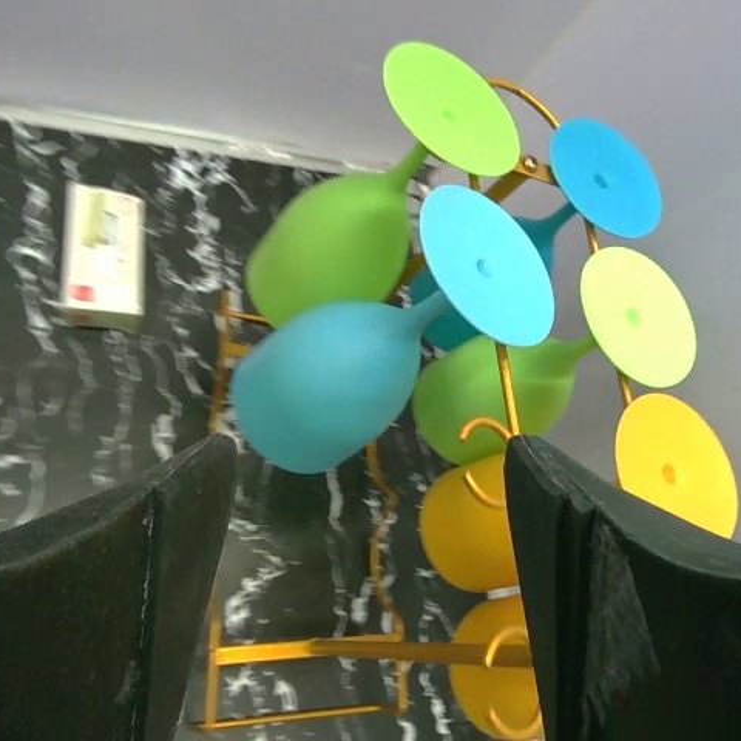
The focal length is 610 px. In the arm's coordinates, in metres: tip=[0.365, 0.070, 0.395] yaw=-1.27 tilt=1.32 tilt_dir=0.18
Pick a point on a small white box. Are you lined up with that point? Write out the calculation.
Small white box: pixel (104, 219)
Going straight down, the gripper lands at: (161, 580)
Gap right in the picture ≈ -0.090 m
Gap up in the picture ≈ 0.275 m
Picture right, in the arm's axes = (cos(yaw), sin(yaw)) = (cos(-1.27), sin(-1.27)) = (0.296, -0.955)
Picture up, in the arm's axes = (-sin(yaw), cos(yaw)) = (0.955, 0.296)
Move = gap right × picture right + gap up × picture up = -0.090 × (0.296, -0.955) + 0.275 × (0.955, 0.296) = (0.236, 0.167) m
New position = tip + move = (0.365, 0.070) + (0.236, 0.167) = (0.601, 0.237) m
Length of the move = √(0.236² + 0.167²) = 0.289 m
Lined up (within 0.02 m)? 0.289 ≥ 0.02, so no
